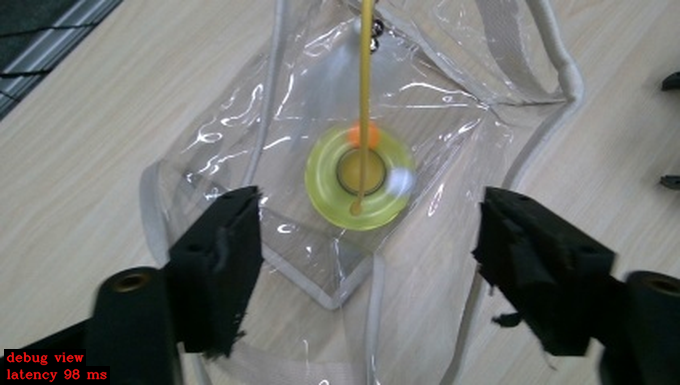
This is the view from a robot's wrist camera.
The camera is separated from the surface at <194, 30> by thirty-three centimetres.
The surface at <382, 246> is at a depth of thirty-one centimetres.
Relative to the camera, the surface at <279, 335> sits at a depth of thirty centimetres.
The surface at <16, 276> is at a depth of thirty centimetres.
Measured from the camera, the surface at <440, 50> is thirty-four centimetres away.
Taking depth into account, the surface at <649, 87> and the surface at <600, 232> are sixteen centimetres apart.
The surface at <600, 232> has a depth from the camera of thirty-three centimetres.
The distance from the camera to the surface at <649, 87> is thirty-five centimetres.
